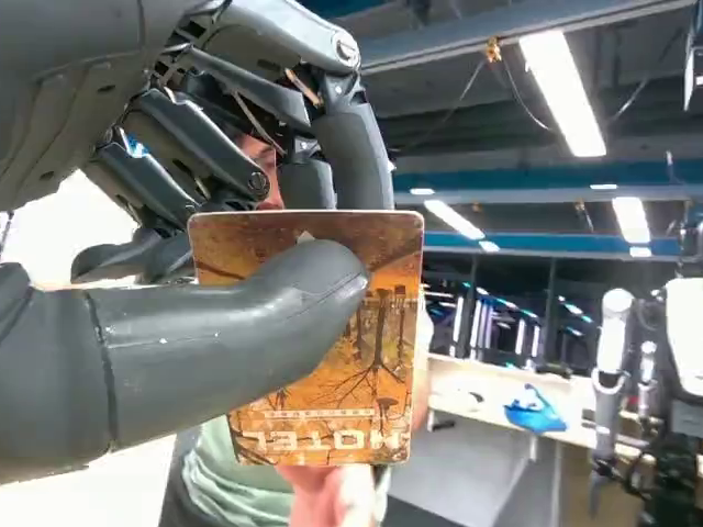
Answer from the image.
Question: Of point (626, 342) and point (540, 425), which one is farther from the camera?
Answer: I think point (540, 425).

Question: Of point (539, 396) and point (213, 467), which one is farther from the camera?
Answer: I think point (539, 396).

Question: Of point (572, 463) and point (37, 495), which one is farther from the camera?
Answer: I think point (572, 463).

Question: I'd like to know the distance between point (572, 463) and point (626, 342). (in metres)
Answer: That's roughly 0.91 m.

